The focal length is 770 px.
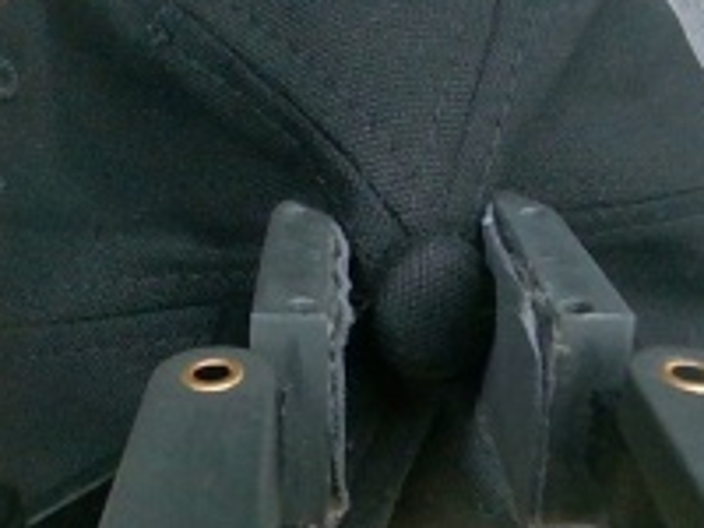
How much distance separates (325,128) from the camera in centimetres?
10.1

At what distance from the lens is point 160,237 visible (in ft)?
0.379

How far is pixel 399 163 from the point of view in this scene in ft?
0.333

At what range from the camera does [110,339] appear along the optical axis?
0.375 ft

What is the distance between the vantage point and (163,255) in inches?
4.51

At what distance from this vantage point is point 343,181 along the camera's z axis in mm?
101

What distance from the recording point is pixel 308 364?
0.255ft

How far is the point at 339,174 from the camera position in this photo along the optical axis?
101 mm

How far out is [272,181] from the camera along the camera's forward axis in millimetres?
107
